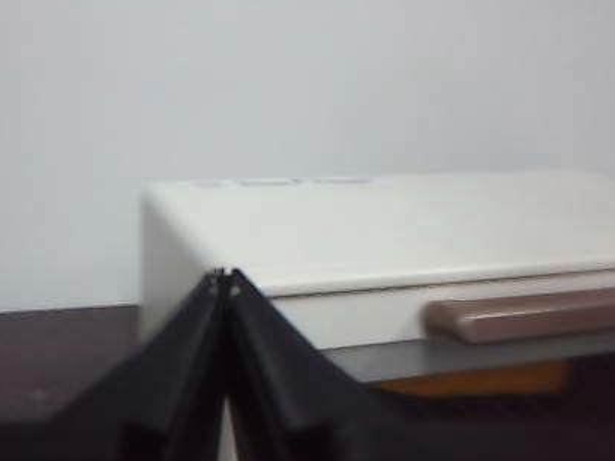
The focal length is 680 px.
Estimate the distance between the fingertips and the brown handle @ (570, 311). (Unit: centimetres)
20.7 centimetres
